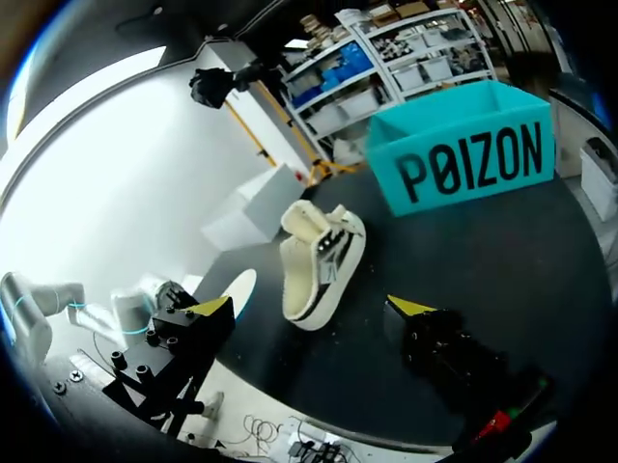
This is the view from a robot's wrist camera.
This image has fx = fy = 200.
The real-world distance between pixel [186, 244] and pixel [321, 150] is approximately 193.6 cm.
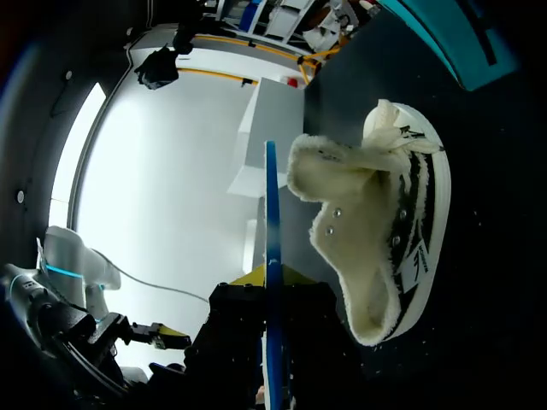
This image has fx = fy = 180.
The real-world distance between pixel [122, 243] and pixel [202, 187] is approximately 98.6 cm.
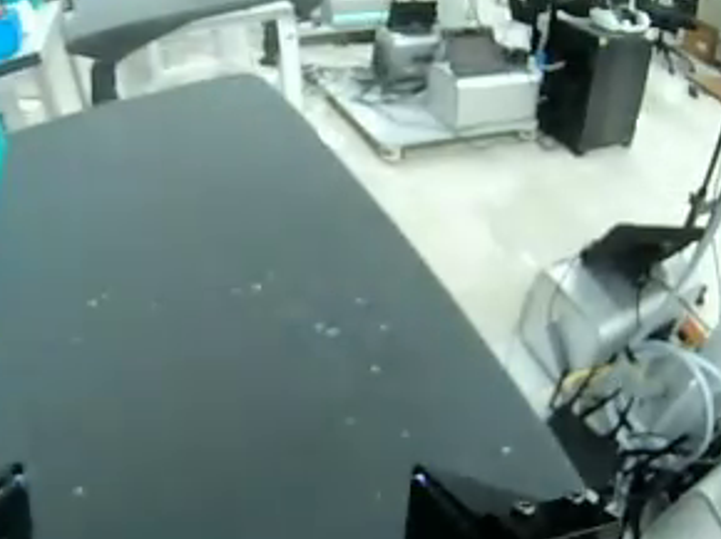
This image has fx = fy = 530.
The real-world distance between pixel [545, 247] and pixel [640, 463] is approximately 85.0 cm.
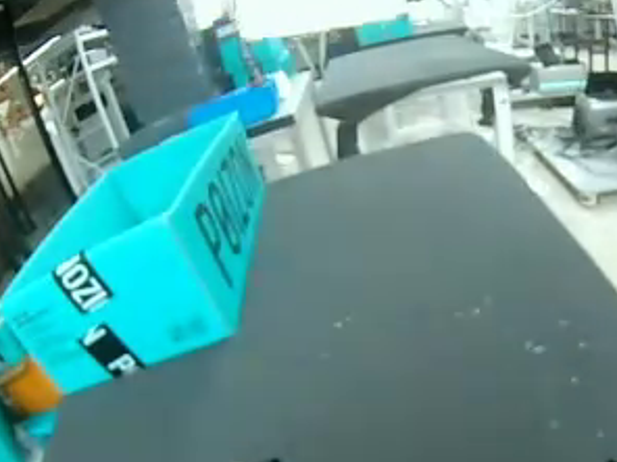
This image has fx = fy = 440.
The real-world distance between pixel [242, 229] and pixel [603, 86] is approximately 225.3 cm.
